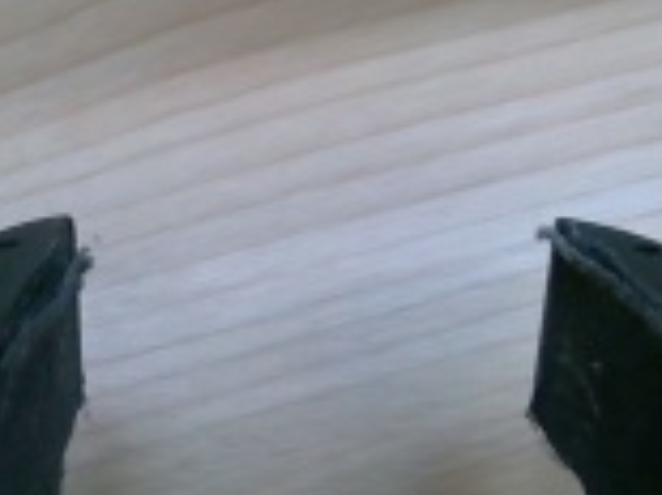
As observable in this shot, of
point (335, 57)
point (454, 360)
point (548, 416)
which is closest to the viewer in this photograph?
point (548, 416)

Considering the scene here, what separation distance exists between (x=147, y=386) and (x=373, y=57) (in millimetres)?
65

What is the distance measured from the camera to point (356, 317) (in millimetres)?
129

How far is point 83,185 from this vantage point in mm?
133

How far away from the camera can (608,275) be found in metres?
0.090

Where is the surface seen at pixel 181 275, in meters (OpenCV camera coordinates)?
(-0.021, 0.004, 0.128)

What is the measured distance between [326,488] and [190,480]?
1.7 centimetres

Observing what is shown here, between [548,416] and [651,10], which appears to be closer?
[548,416]

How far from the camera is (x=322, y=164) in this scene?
0.140 metres

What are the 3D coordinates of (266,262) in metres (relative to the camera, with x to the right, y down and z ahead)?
(-0.009, 0.002, 0.131)

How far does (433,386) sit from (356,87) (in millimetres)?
50

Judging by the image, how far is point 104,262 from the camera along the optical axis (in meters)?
0.128

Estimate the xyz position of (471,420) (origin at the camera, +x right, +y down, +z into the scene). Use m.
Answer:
(0.018, 0.023, 0.125)

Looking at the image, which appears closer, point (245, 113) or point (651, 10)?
point (245, 113)

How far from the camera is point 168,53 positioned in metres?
0.146

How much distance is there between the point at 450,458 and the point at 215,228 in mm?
45

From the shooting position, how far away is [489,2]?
0.160 meters

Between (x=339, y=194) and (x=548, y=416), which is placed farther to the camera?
(x=339, y=194)

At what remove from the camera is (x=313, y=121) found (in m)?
0.144

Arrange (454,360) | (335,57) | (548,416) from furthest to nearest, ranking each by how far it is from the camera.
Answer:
(335,57) → (454,360) → (548,416)

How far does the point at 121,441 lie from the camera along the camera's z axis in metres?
0.116
